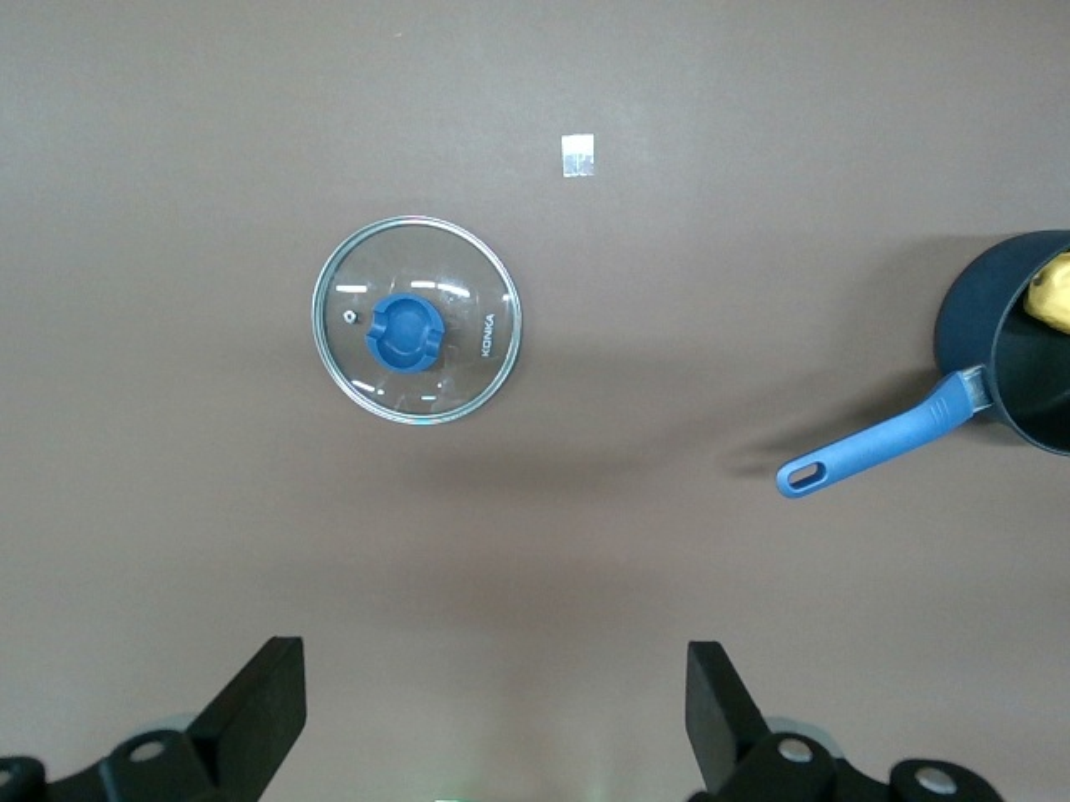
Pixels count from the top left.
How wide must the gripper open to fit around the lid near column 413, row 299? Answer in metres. My estimate is 0.169 metres.
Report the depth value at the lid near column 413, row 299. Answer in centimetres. 48.3 centimetres, roughly.
